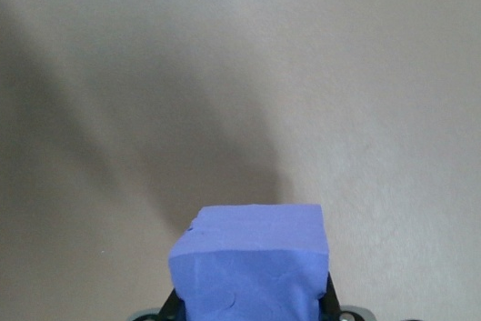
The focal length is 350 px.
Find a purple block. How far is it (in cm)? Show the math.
Position in the image: (247, 265)
Edge pixels: (175, 289), (325, 289)
Apparent span = 325 − 175 = 150 px
Physical span ≈ 5.5 cm
Distance = focal length × physical span ÷ apparent span = 350 × 5.5 ÷ 150 = 12.8 cm
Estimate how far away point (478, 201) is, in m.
0.236
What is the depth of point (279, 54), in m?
0.227
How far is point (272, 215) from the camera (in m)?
0.161
